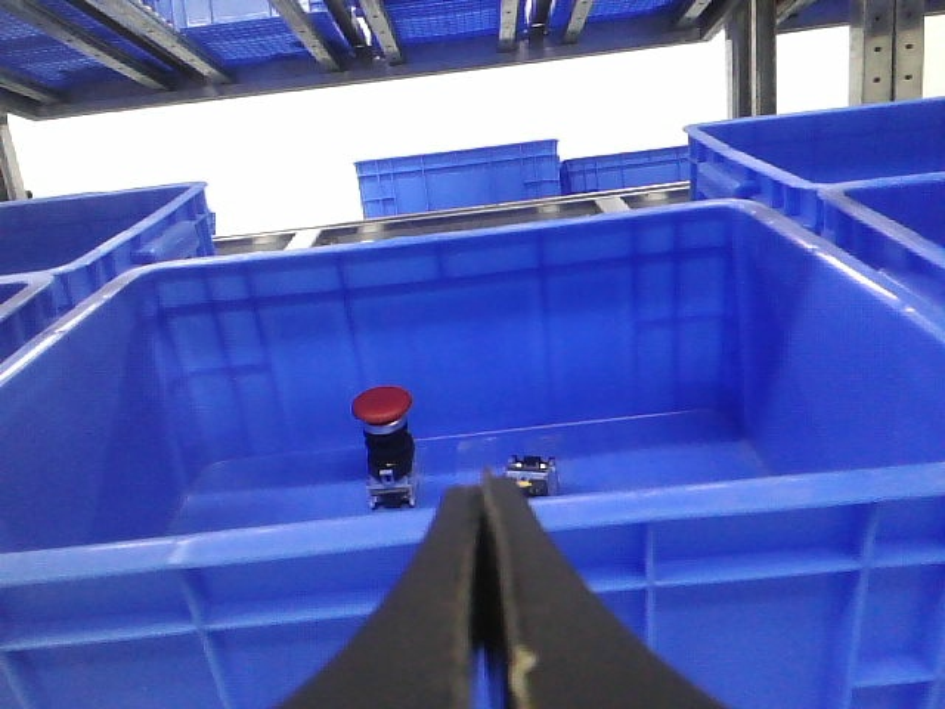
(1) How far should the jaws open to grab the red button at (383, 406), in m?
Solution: 0.039 m
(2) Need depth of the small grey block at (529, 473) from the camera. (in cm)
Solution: 45.0 cm
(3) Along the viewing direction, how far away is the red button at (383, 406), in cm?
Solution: 46.2 cm
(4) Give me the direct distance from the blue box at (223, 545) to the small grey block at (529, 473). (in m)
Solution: 0.260 m
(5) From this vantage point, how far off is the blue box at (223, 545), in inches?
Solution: 8.5 in
